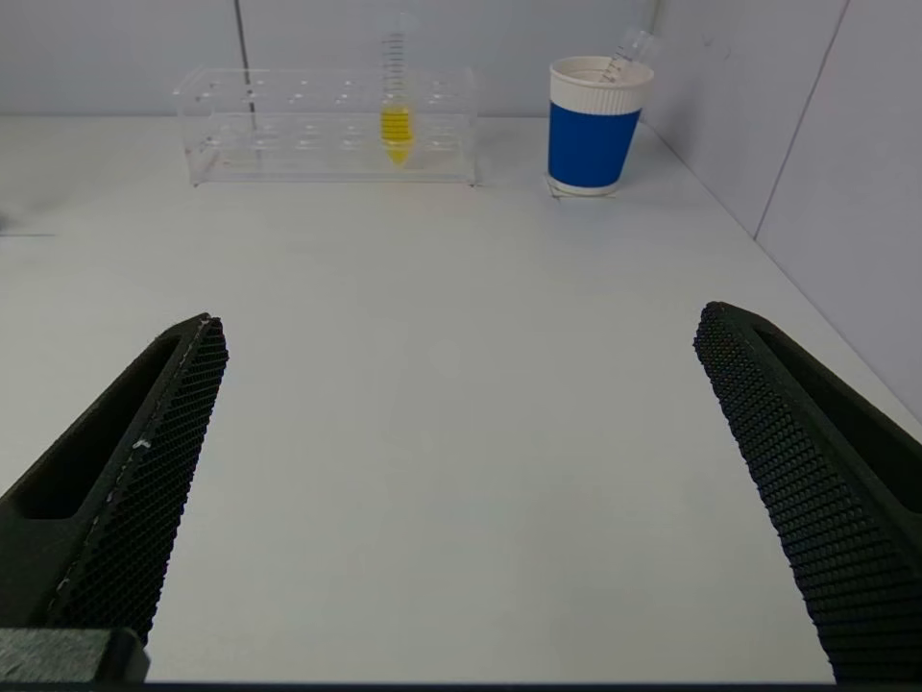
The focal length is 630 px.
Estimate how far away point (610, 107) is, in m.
0.45
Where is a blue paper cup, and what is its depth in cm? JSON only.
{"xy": [594, 107], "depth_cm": 45.4}
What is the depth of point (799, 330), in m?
0.37
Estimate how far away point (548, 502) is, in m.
0.27
